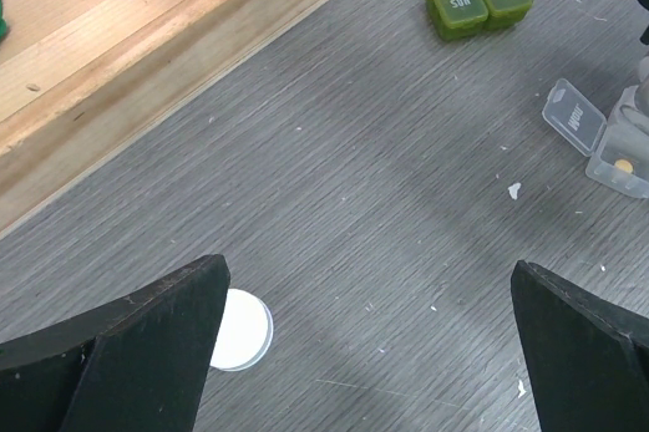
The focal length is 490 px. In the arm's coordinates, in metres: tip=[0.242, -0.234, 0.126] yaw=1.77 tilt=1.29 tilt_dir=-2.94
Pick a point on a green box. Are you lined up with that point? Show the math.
Green box: pixel (456, 5)
Where the gripper would land if lowered vertically: (371, 330)
Offset right in the image ≈ 0.050 m
Offset up in the image ≈ 0.188 m
Image right, in the arm's axes = (cos(yaw), sin(yaw)) = (cos(1.77), sin(1.77)) = (-0.198, 0.980)
Image up, in the arm's axes = (-sin(yaw), cos(yaw)) = (-0.980, -0.198)
Move = offset right × image right + offset up × image up = 0.050 × (-0.198, 0.980) + 0.188 × (-0.980, -0.198) = (-0.194, 0.012) m
Target = tip + move = (0.242, -0.234) + (-0.194, 0.012) = (0.048, -0.222) m
Length of the move = √((-0.194)² + 0.012²) = 0.194 m
Lined up (within 0.02 m)? 0.194 ≥ 0.02, so no
